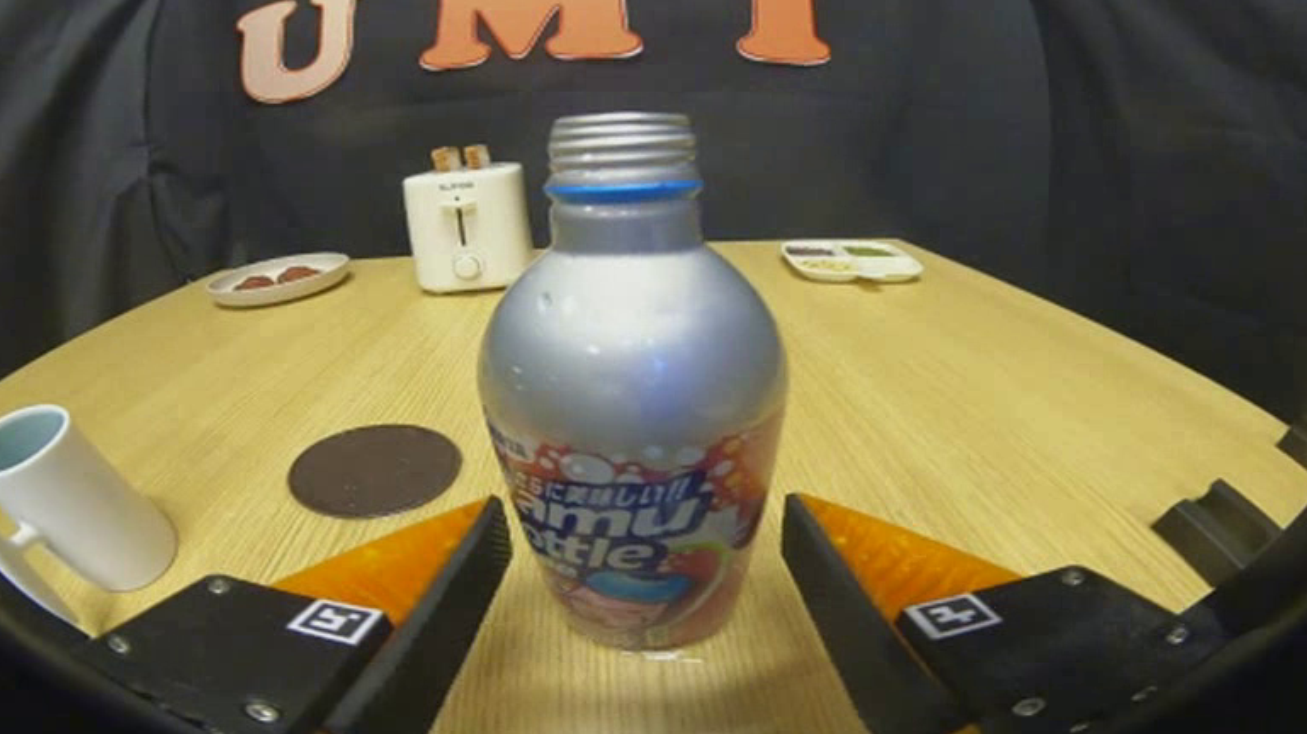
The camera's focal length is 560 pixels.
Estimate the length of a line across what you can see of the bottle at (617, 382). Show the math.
Real size: about 6.1 cm
Endpoints: (480, 382), (786, 382)
Size in the image = 786 - 480 = 306 px
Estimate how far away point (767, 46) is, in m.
0.741
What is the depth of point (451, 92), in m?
0.751
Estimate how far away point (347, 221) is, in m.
0.815
